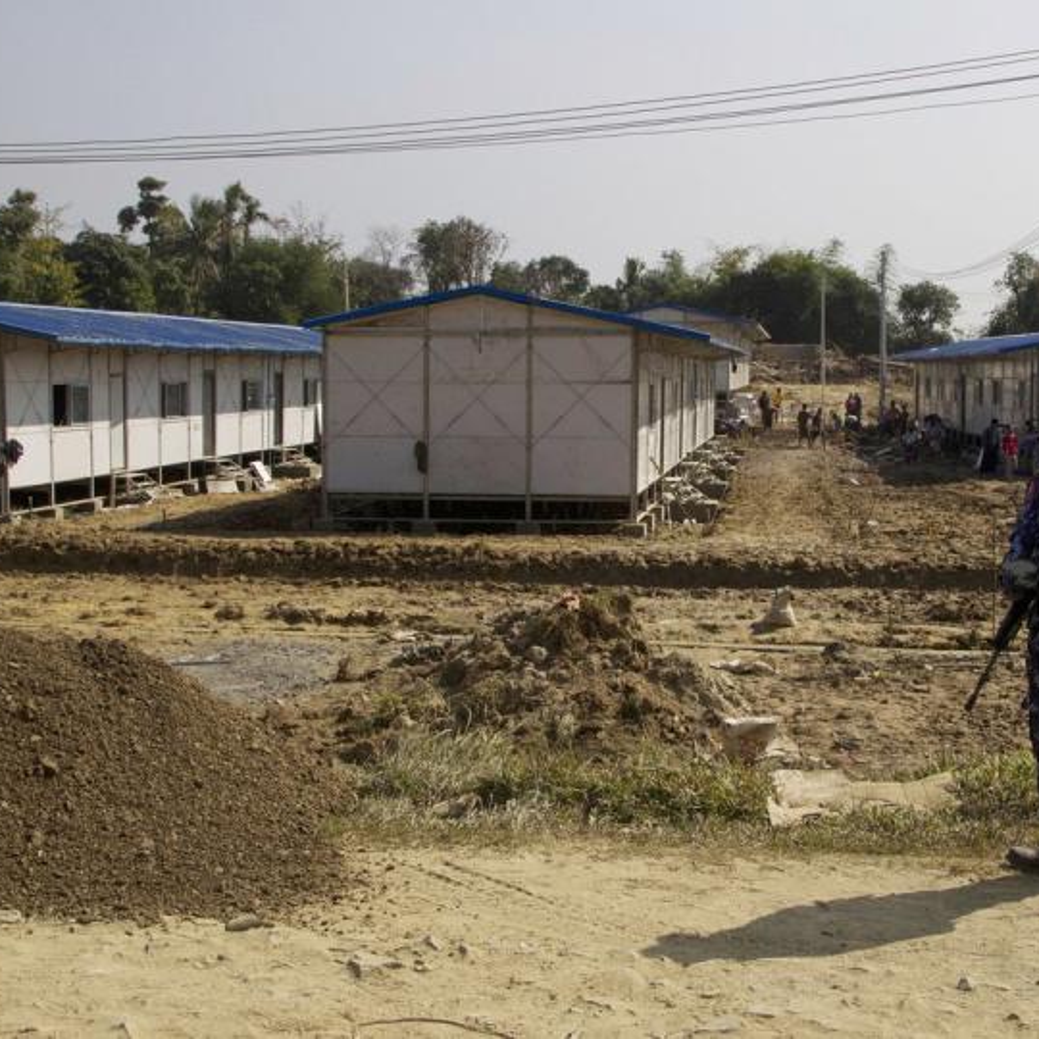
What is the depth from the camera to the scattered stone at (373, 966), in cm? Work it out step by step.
Opposite edges: (344, 964), (403, 964)
Physical span across the line of sight ≈ 18.2 cm
Apparent span = 403 − 344 = 59 px
Focal length ≈ 1510 px
Depth = focal length × physical span ÷ apparent span = 1510 × 18.2 ÷ 59 = 465.8 cm
